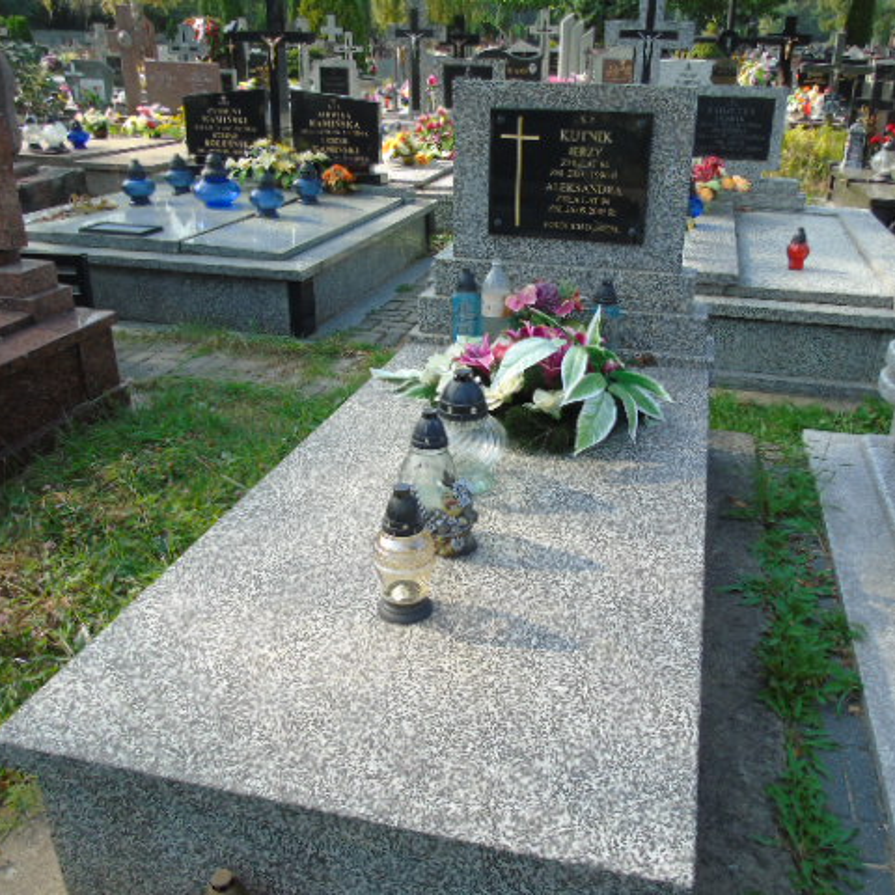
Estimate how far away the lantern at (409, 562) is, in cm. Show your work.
Edges: (405, 484), (405, 625)
True size ≈ 24.5 cm
Size in pixels = 625 - 484 = 141 px
Focal length ≈ 860 px
Distance = focal length × true size / size in pixels = 860 × 24.5 / 141 = 149.4 cm
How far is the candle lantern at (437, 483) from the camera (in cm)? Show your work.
Edges: (416, 421), (470, 554)
True size ≈ 28.6 cm
Size in pixels = √((470 - 416)² + (554 - 421)²) = 144 px
Distance = focal length × true size / size in pixels = 860 × 28.6 / 144 = 170.8 cm
